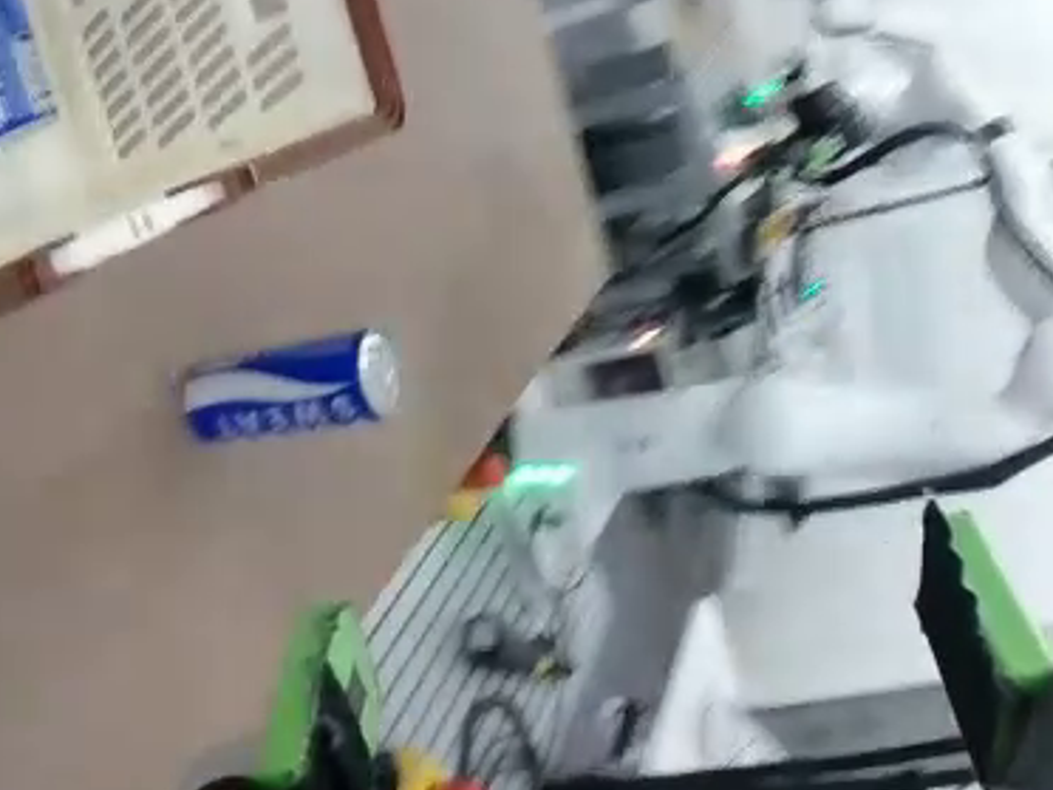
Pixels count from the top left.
Is the loose blue can seen at (287, 386) too broad to fit between fingers with a 0.81 inches opening? Return a boolean.
Answer: true
Right or left? Which way must the loose blue can seen at (287, 386) be moved for it to appear horizontally centred in the photo?
Answer: right
